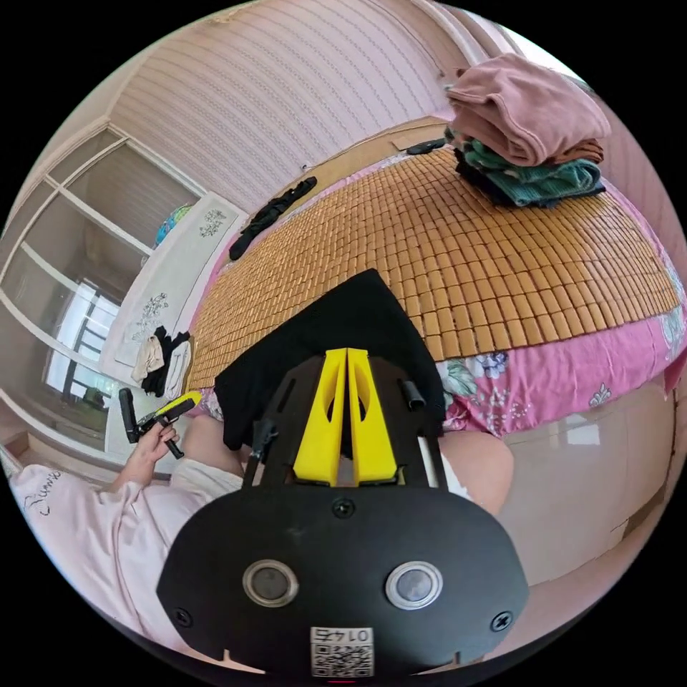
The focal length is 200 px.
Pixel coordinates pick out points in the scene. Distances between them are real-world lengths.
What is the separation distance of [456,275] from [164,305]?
1610 mm

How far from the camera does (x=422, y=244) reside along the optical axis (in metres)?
0.337

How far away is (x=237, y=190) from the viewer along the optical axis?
1413mm

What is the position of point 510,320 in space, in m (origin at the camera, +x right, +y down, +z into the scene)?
(0.223, -0.039, 0.210)

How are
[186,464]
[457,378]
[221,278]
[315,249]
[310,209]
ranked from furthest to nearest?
1. [221,278]
2. [310,209]
3. [315,249]
4. [186,464]
5. [457,378]

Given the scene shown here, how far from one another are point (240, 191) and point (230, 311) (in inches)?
62.55

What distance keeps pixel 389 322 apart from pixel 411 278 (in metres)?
0.097

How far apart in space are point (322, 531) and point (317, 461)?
0.025 metres

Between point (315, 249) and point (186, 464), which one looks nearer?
point (186, 464)

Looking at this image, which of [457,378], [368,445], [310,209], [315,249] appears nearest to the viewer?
[368,445]

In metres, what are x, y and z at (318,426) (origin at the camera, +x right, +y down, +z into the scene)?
(-0.009, 0.029, 0.073)

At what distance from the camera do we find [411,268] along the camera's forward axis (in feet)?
1.091

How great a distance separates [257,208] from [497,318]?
7.208 feet

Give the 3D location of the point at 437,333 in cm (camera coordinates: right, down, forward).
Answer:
(13.4, -2.3, 26.4)

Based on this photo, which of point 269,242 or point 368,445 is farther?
point 269,242

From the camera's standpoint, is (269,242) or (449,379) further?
(269,242)

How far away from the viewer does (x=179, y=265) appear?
1.151 metres

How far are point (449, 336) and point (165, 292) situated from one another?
165.2cm

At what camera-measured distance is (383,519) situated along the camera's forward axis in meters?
0.040

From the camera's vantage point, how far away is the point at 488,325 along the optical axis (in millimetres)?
228

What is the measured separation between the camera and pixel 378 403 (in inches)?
3.21

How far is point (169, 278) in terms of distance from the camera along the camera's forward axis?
3.573ft

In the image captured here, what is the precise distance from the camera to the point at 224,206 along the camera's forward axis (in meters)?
1.459
